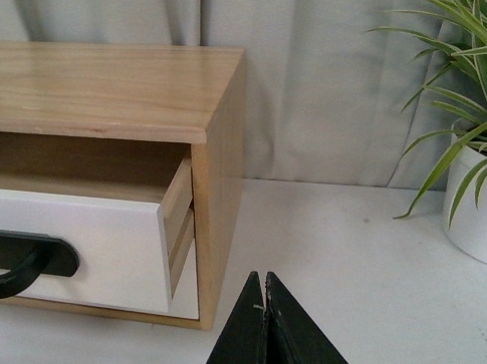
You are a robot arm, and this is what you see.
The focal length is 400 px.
Guess how far the drawer at (99, 247) is from the lens.

9.2 inches

Side offset from my fingertips to the drawer at (99, 247)?

left by 3.1 inches

